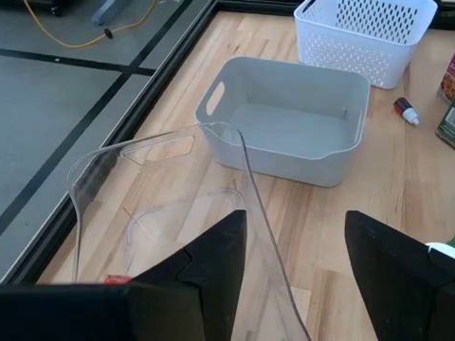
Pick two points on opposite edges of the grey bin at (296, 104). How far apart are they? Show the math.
Actual size ≈ 15.4 cm
Opposite edges: (268, 173), (290, 63)
Size in the image = √((290 - 268)² + (173 - 63)²) = 112 px
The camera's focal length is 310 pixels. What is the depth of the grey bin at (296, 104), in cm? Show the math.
Distance = focal length × actual size / size in the image = 310 × 15.4 / 112 = 42.6 cm
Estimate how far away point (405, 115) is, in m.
0.44
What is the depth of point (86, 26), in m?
2.33
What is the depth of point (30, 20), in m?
2.41
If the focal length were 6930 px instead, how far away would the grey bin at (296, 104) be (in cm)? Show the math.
Distance = focal length × actual size / size in the image = 6930 × 15.4 / 112 = 952.9 cm
